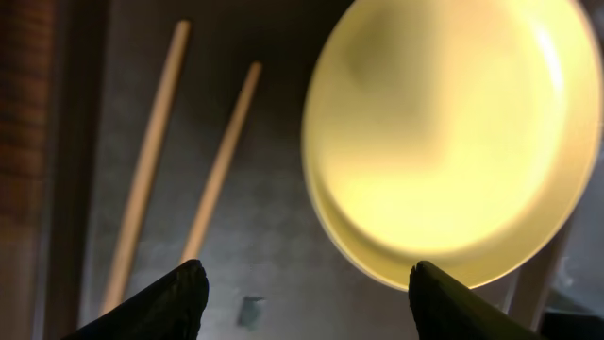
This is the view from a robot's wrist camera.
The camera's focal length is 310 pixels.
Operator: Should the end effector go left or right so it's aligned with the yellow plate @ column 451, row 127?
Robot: right
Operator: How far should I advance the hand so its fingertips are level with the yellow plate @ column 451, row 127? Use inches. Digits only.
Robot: 4.1
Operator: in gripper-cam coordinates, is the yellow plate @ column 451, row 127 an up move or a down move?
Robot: up
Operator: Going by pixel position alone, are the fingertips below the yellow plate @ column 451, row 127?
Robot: yes
